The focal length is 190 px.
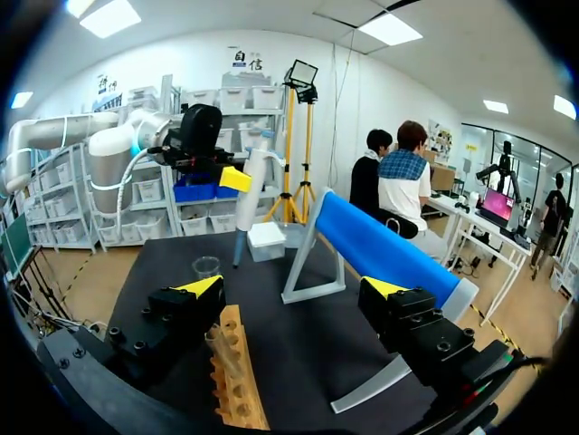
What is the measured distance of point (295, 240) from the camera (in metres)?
0.635

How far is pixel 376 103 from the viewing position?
97.76 inches

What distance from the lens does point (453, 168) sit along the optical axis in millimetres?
3709

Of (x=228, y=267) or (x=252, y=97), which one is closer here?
(x=228, y=267)

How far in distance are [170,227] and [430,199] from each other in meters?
2.687

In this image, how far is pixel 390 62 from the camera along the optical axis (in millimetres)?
2118

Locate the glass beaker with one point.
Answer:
(206, 266)

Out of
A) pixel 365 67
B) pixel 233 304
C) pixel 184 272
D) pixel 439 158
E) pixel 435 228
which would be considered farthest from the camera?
pixel 439 158

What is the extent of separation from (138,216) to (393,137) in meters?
3.944

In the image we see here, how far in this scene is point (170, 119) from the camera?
10.28 inches

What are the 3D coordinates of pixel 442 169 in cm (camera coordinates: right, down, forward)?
(248.2, -72.0, 240.0)

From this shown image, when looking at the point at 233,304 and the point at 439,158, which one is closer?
the point at 233,304

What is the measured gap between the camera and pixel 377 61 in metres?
2.186

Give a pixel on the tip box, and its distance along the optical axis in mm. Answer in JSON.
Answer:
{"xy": [267, 239], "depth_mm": 566}

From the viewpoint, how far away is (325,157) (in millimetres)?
2541

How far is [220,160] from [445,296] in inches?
13.80

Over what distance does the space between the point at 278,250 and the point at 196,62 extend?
2.413m

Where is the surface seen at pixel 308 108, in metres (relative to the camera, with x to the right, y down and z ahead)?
(0.165, -1.106, 1.818)

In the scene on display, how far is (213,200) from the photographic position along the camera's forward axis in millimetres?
1741
